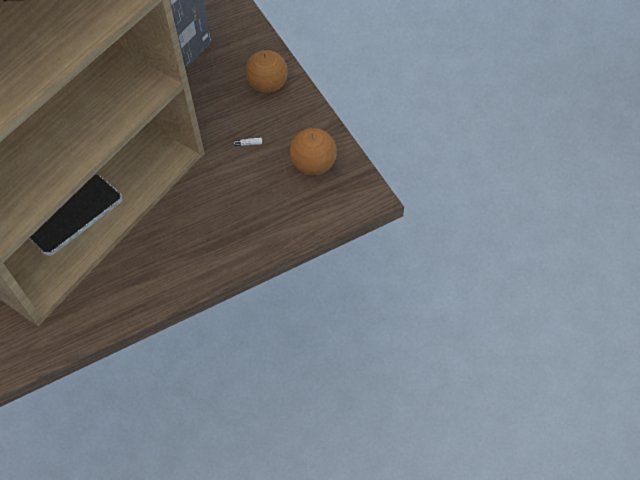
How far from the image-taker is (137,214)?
3.936 ft

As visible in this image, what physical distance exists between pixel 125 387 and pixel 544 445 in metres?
1.07

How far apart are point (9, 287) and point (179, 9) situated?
1.754ft

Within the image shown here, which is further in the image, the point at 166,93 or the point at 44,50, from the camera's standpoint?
the point at 166,93

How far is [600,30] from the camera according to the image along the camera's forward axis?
2705mm

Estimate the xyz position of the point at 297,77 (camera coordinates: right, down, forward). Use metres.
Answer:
(-0.039, -0.279, 1.358)

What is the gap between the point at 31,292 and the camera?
113.1 centimetres

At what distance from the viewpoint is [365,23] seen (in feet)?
9.01

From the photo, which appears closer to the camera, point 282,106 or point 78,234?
point 78,234

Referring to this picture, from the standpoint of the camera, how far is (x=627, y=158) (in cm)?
241.1

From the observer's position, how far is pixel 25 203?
101.7 centimetres

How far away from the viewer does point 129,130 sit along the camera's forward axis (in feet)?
3.54

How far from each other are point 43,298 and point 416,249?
1313mm

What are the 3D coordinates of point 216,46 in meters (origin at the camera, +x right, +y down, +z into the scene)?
(-0.184, -0.343, 1.402)

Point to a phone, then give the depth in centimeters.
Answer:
[76,215], 119.1 centimeters

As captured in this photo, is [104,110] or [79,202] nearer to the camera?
[104,110]

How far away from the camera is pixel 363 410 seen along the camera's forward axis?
2.00 m

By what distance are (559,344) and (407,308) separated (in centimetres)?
41.0
